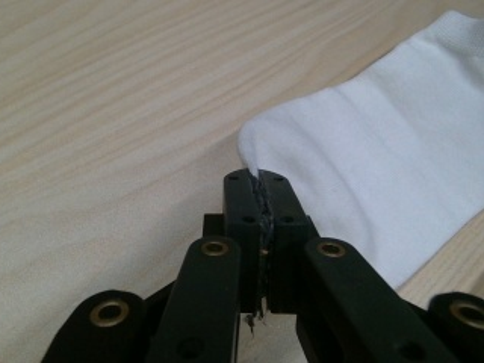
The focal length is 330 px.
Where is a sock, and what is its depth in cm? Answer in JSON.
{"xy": [400, 147], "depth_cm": 14.4}
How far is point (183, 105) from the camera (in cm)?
14.9
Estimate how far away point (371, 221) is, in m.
0.118
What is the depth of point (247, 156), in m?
0.116
